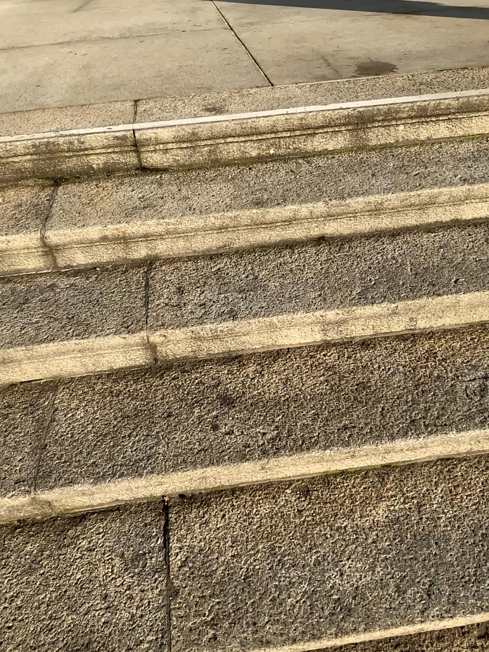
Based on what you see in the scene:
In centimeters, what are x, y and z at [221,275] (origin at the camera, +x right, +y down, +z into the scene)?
(-6, -12, 147)

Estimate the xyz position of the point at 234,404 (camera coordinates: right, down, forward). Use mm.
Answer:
(-21, 202, 1266)

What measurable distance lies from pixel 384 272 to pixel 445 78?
2.93 feet

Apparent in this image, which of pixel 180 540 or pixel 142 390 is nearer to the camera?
pixel 180 540

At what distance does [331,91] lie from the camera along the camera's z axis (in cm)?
183

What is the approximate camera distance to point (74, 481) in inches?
43.8

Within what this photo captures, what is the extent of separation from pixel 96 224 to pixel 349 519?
97cm

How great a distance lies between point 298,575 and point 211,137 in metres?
1.23

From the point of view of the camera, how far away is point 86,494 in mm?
1108

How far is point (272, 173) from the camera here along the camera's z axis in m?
1.65

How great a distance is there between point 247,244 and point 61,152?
0.63m

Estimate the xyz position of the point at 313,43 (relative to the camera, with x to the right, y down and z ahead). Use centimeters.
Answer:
(32, -126, 247)

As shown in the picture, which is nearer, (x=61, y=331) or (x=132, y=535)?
(x=132, y=535)

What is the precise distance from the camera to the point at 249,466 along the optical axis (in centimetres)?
114

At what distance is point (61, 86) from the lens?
6.93ft

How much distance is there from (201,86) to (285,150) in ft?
1.75

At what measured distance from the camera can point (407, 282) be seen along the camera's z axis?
139cm

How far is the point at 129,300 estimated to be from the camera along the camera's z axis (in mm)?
1392

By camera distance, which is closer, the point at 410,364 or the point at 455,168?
the point at 410,364

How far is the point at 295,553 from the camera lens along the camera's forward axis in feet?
3.62

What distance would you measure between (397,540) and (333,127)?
3.92 feet

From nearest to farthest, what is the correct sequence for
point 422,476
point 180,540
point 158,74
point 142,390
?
1. point 180,540
2. point 422,476
3. point 142,390
4. point 158,74

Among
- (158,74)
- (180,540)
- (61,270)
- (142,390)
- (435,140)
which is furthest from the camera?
(158,74)
